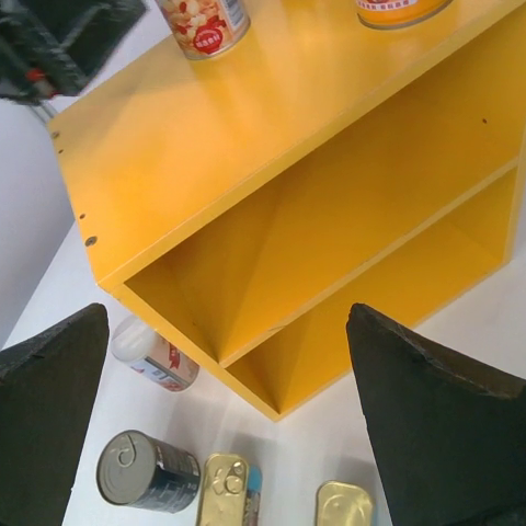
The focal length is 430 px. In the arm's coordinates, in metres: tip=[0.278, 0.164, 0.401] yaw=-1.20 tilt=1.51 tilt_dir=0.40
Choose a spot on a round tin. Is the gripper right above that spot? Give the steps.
Round tin: at (402, 19)
Where the gripper would land: (274, 362)
Gap right in the picture ≈ 0.103 m
Gap up in the picture ≈ 0.213 m
Picture right, in the arm's axes = (cos(yaw), sin(yaw)) = (cos(-1.20), sin(-1.20)) = (0.362, -0.932)
Picture up, in the arm's axes = (-sin(yaw), cos(yaw)) = (0.932, 0.362)
Move = gap right × picture right + gap up × picture up = 0.103 × (0.362, -0.932) + 0.213 × (0.932, 0.362) = (0.236, -0.019) m
Target = tip + move = (0.278, 0.164) + (0.236, -0.019) = (0.514, 0.145) m
Length of the move = √(0.236² + (-0.019)²) = 0.237 m
Lined up (within 0.02 m)? 0.237 ≥ 0.02, so no
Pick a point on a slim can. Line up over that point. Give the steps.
Slim can: at (230, 498)
Where the gripper would land: (274, 362)
Gap right in the picture ≈ -0.149 m
Gap up in the picture ≈ -0.018 m
Picture right, in the arm's axes = (cos(yaw), sin(yaw)) = (cos(-1.20), sin(-1.20)) = (0.362, -0.932)
Picture up, in the arm's axes = (-sin(yaw), cos(yaw)) = (0.932, 0.362)
Move = gap right × picture right + gap up × picture up = -0.149 × (0.362, -0.932) + (-0.018) × (0.932, 0.362) = (-0.071, 0.132) m
Target = tip + move = (0.278, 0.164) + (-0.071, 0.132) = (0.207, 0.296) m
Length of the move = √((-0.071)² + 0.132²) = 0.150 m
Lined up before the move (within 0.02 m)? 0.150 ≥ 0.02, so no
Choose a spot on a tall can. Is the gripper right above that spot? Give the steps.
Tall can: at (137, 345)
Where the gripper would land: (274, 362)
Gap right in the picture ≈ -0.241 m
Gap up in the picture ≈ 0.143 m
Picture right, in the arm's axes = (cos(yaw), sin(yaw)) = (cos(-1.20), sin(-1.20)) = (0.362, -0.932)
Picture up, in the arm's axes = (-sin(yaw), cos(yaw)) = (0.932, 0.362)
Move = gap right × picture right + gap up × picture up = -0.241 × (0.362, -0.932) + 0.143 × (0.932, 0.362) = (0.046, 0.276) m
Target = tip + move = (0.278, 0.164) + (0.046, 0.276) = (0.324, 0.440) m
Length of the move = √(0.046² + 0.276²) = 0.280 m
Lined up (within 0.02 m)? 0.280 ≥ 0.02, so no
